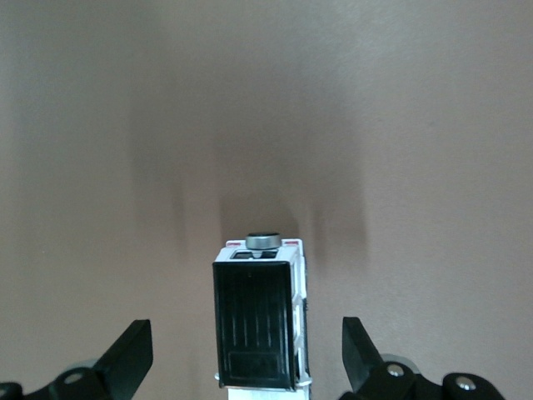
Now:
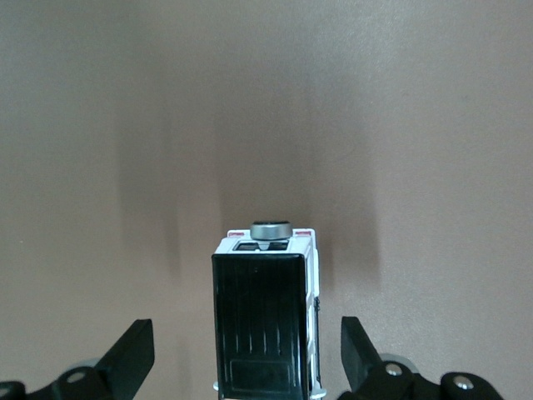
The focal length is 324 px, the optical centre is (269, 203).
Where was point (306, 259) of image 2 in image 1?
[292, 266]
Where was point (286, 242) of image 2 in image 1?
[275, 251]
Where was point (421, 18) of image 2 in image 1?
[392, 55]
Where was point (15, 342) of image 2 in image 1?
[39, 342]
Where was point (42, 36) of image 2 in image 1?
[64, 71]
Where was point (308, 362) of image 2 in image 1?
[295, 353]
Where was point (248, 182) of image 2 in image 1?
[245, 198]
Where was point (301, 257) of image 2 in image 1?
[287, 264]
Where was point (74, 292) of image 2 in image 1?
[91, 296]
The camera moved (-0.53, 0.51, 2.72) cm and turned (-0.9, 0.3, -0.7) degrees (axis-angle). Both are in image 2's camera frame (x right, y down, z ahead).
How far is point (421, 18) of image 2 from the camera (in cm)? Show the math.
Match in image 1: (392, 55)
Lens distortion: small
Corrected for the turn = (392, 55) rotated by (0.9, -0.3, 0.7) degrees = (393, 51)
Disparity in y = 51 - 18 = 33 px
Pixels from centre = 51 - 203 = -152 px
Depth = (focal length * move down - pixels from centre * move ahead) / disparity = (324 * 0.51 - (-152) * 2.72) / 33 = (165.24 - (-413.44)) / 33 = 578.68 / 33 = 17.5 cm
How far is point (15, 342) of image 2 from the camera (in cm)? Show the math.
Match in image 1: (39, 342)
Lens distortion: small
Corrected for the turn = (39, 342) rotated by (0.9, -0.3, 0.7) degrees = (36, 334)
Disparity in x = 36 - 15 = 21 px
Pixels from centre = 36 - 269 = -233 px
Depth = (focal length * move right - pixels from centre * move ahead) / disparity = (324 * (-0.53) - (-233) * 2.72) / 21 = (-171.72 - (-633.76)) / 21 = 462.04 / 21 = 22.0 cm
